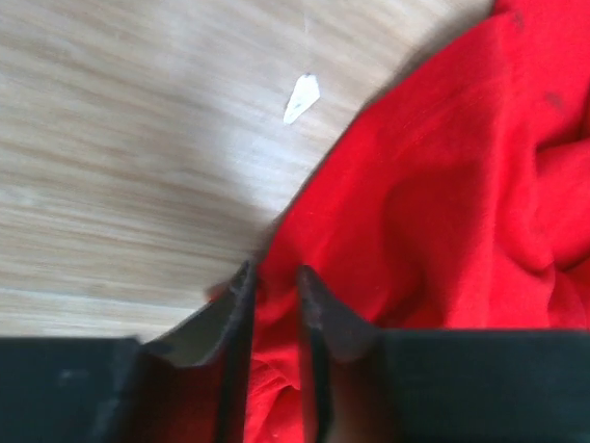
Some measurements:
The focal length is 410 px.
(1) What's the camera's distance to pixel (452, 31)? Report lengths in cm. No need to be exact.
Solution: 14
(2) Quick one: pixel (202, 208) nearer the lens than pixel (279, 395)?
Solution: yes
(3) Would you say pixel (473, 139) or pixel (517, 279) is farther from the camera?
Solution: pixel (517, 279)
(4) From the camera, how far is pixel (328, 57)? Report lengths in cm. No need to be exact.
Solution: 13
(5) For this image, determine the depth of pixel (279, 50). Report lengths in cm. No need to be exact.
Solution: 12
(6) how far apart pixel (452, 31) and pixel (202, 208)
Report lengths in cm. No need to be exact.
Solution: 11
